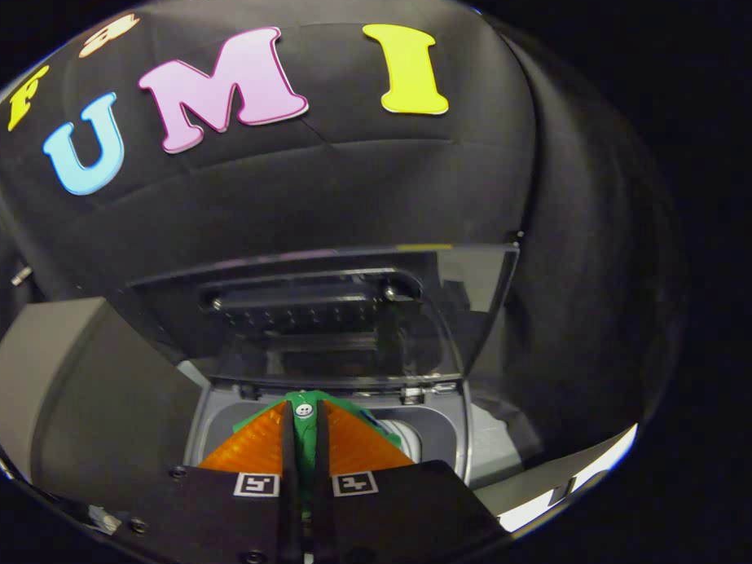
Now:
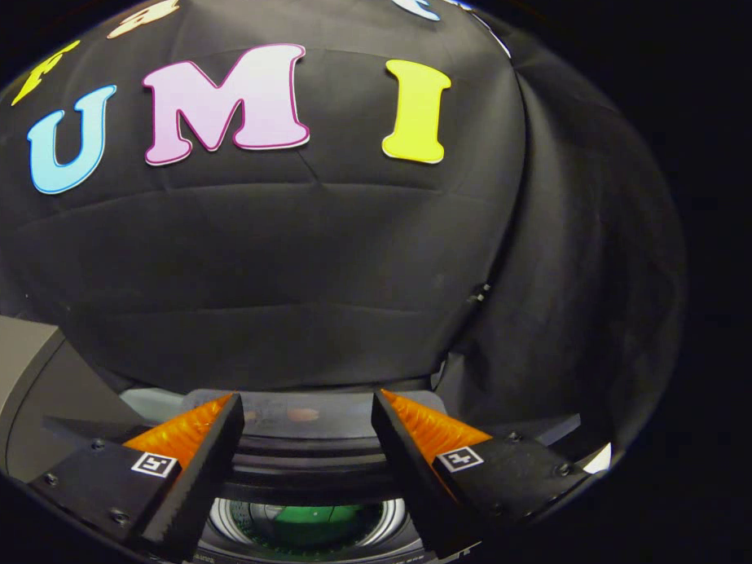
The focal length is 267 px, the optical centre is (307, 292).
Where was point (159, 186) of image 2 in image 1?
[182, 169]
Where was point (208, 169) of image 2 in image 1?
[222, 148]
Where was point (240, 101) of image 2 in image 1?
[235, 85]
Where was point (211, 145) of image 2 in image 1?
[219, 127]
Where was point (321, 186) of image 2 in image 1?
[325, 146]
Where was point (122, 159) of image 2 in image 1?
[142, 152]
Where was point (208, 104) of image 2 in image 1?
[207, 93]
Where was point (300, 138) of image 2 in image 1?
[300, 107]
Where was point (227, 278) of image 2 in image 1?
[260, 234]
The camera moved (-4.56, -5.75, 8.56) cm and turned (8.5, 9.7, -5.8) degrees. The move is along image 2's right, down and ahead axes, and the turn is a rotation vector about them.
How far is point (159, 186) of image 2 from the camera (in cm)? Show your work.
Match in image 1: (182, 169)
Lens distortion: too large to triangulate
Depth by eye ~ 45.1 cm
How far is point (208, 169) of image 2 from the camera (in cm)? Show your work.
Match in image 1: (222, 148)
Lens distortion: too large to triangulate
Depth by eye ~ 44.3 cm
